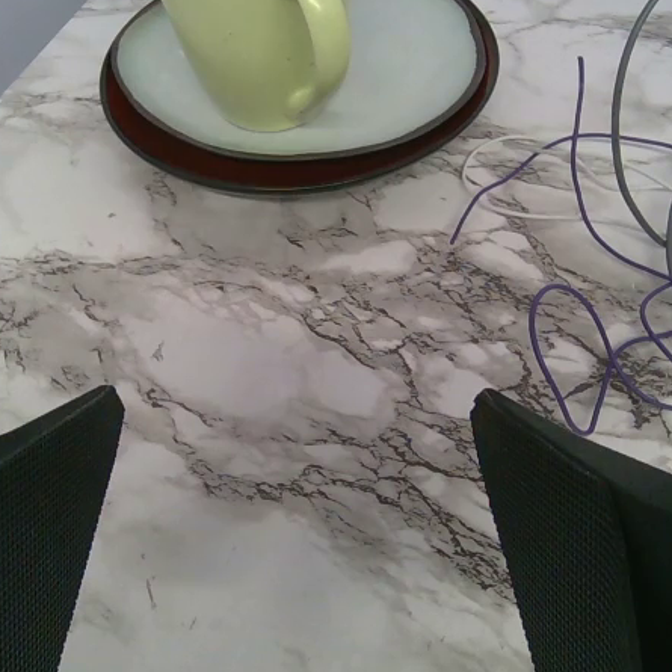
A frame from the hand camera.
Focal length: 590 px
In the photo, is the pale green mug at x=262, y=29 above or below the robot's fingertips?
above

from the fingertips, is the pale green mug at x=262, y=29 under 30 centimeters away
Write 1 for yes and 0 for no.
1

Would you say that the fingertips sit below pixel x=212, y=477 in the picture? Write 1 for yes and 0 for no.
0

